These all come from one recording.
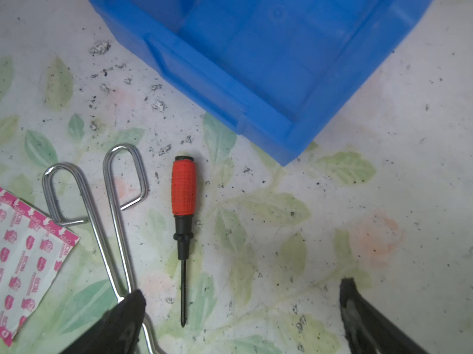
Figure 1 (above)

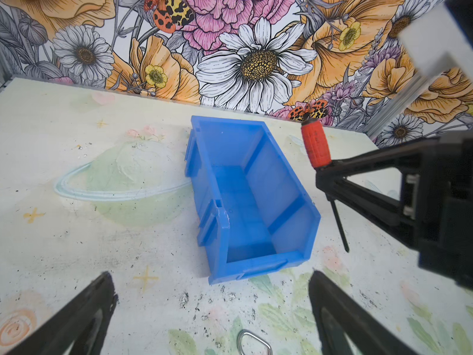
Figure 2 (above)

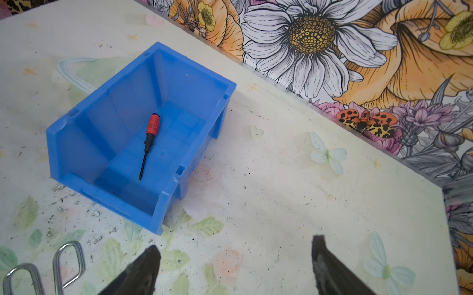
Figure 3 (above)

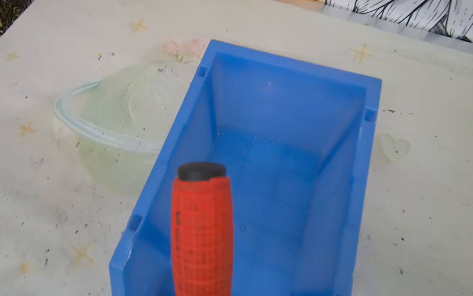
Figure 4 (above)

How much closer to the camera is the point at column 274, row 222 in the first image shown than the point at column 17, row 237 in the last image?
12.0 centimetres
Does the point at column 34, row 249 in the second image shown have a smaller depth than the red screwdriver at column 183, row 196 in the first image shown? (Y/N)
N
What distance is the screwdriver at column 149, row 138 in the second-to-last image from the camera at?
around 31.8 centimetres
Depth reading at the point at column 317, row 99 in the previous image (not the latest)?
around 51.2 centimetres
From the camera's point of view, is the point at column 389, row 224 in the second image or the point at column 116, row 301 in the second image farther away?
the point at column 116, row 301 in the second image
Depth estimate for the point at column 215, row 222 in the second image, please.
around 26.1 centimetres
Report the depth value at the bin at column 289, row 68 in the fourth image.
around 26.1 centimetres
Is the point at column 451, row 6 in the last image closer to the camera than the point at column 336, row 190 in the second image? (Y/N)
N
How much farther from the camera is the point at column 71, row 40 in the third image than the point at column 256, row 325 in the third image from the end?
11.3 centimetres
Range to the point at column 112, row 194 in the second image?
around 32.1 centimetres
